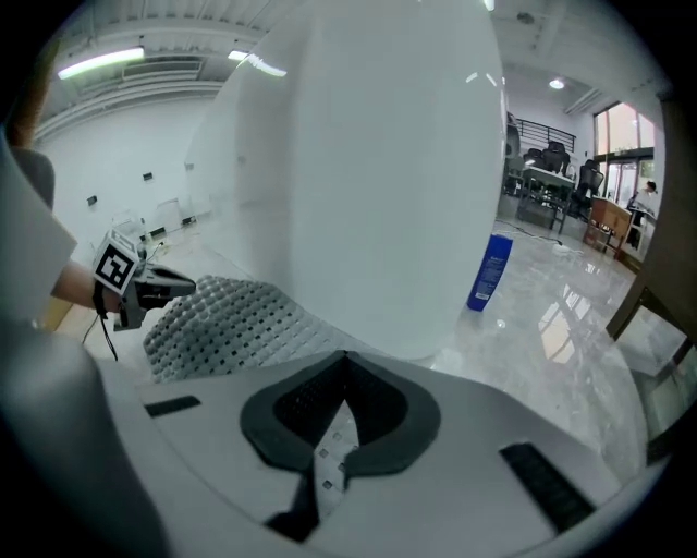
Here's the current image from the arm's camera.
I want the one farther from the camera, point x=374, y=266 or the blue bottle @ x=489, y=271. Tell me briefly. The blue bottle @ x=489, y=271, by depth.
In terms of distance to the camera, which is greater: point x=478, y=142 or point x=346, y=182? Tell me briefly. point x=346, y=182
In terms of depth, which comes first from the camera: point x=217, y=262 or point x=435, y=316? Tell me briefly. It looks like point x=435, y=316 is nearer.
What distance separates point x=442, y=298 from the camera? Tell me briefly. Approximately 20.6 cm.
i need the depth for point x=387, y=316
Tell me briefly. Its depth is about 25.1 cm.
